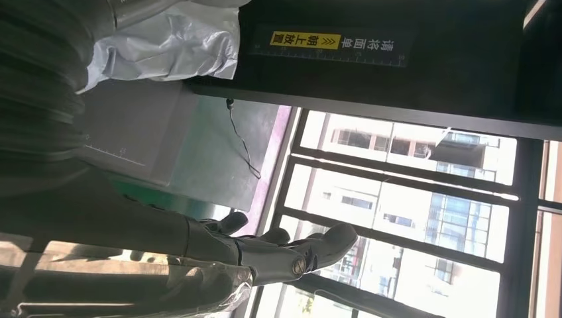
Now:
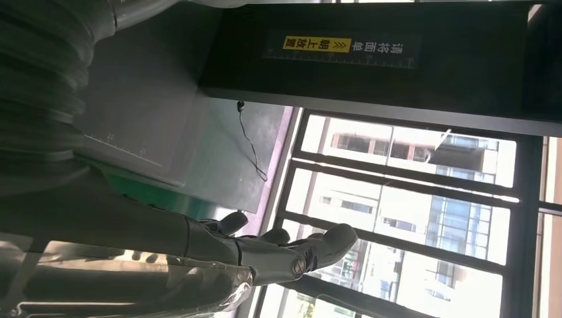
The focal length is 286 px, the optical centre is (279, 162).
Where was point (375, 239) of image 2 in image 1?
[373, 236]
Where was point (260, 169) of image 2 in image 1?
[253, 166]
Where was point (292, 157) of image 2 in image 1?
[291, 152]
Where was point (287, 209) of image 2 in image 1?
[285, 205]
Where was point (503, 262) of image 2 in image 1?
[501, 260]
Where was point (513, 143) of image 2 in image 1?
[514, 140]
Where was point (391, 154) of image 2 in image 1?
[391, 150]
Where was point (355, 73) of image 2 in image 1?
[344, 72]
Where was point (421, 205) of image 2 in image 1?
[421, 202]
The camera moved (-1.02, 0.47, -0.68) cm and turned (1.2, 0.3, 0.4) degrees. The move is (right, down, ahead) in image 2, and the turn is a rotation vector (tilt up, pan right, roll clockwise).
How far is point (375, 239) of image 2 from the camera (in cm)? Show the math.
In image 1: (373, 236)
Lens distortion: small
With the camera's turn undone = (373, 236) rotated by (-1.2, -0.3, -0.4) degrees = (372, 242)
Disparity in x = 372 - 375 = -3 px, too small to triangulate
Depth by eye: about 101.1 cm
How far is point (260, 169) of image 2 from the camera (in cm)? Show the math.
In image 1: (253, 166)
Lens distortion: small
With the camera's turn undone = (253, 166) rotated by (-1.2, -0.3, -0.4) degrees = (252, 172)
Disparity in x = 252 - 260 = -8 px, too small to triangulate
Depth by eye: about 38.4 cm
